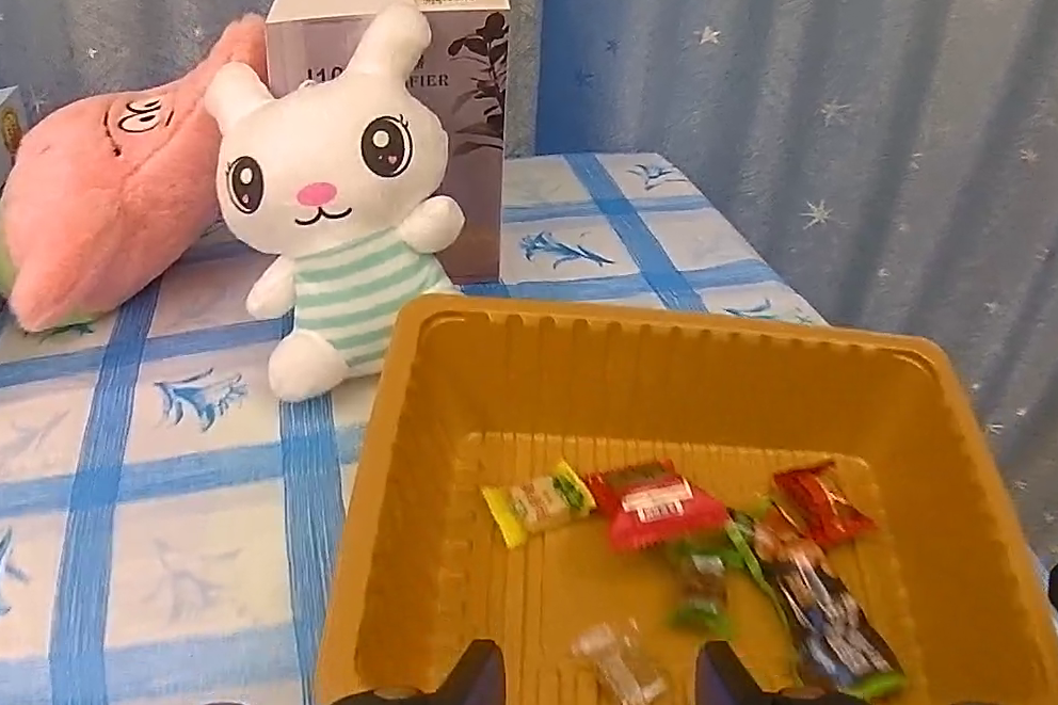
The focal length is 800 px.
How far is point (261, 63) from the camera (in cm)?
37.3
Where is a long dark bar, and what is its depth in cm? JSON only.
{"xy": [821, 612], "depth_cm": 32.5}
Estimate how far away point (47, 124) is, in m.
0.378
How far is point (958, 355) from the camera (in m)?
0.895
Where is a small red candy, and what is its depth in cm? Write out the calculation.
Location: (821, 502)
Edges: (796, 468), (845, 543)
Size in the image = sqrt((845 - 796)^2 + (543 - 468)^2) = 90 px
Real size: about 4.4 cm
Depth = focal length * real size / size in the image = 800 * 4.4 / 90 = 39.1 cm
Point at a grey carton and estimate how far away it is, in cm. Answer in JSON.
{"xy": [454, 67], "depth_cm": 39.5}
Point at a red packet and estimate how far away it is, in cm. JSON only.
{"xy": [654, 502], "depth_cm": 33.2}
